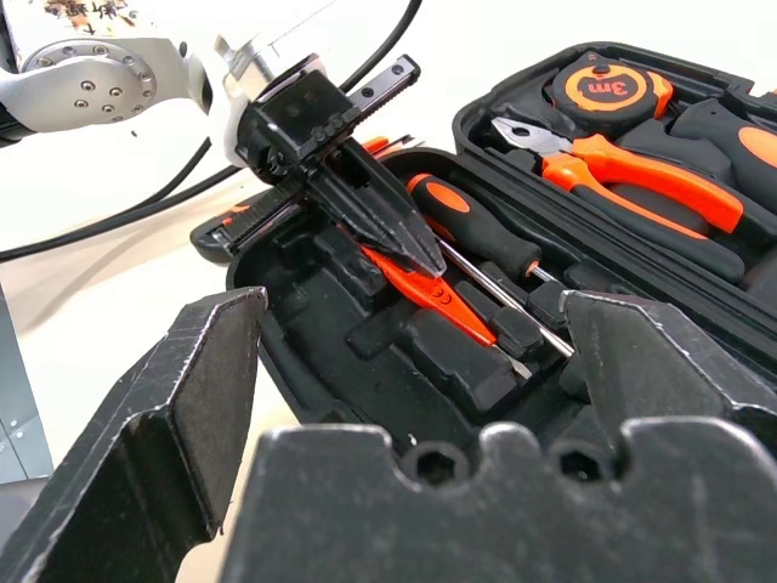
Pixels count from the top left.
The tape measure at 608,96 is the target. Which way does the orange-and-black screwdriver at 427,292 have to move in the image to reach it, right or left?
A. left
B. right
B
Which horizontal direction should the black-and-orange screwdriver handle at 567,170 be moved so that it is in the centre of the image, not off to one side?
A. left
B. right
A
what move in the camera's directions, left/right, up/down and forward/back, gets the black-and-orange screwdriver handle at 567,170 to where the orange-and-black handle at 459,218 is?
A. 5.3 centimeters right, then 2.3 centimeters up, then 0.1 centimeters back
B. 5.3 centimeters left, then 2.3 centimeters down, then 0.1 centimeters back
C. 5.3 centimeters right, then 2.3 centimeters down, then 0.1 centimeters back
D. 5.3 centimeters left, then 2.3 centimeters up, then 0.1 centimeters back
B
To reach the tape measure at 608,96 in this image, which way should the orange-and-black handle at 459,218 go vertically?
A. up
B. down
A
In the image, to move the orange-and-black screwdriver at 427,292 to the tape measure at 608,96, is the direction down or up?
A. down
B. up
B
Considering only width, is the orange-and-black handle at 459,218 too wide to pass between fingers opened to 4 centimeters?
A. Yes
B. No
B
